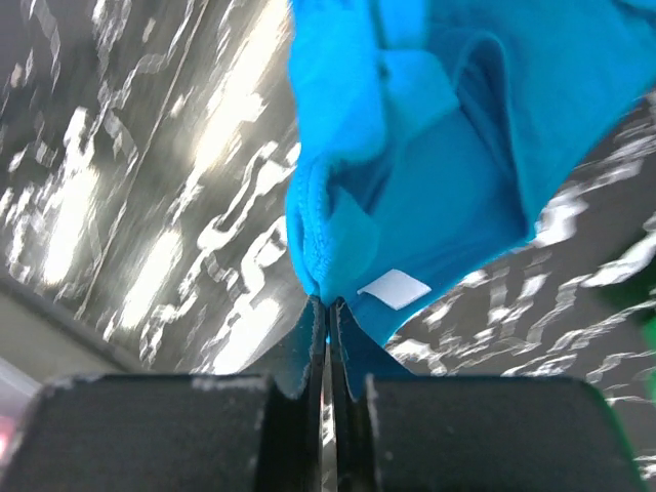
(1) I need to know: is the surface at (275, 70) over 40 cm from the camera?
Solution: no
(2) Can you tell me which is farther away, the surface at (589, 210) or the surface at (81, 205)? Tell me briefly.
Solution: The surface at (81, 205).
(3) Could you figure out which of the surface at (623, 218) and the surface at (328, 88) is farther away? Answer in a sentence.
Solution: The surface at (623, 218) is further.
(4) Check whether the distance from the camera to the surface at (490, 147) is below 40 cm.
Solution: yes
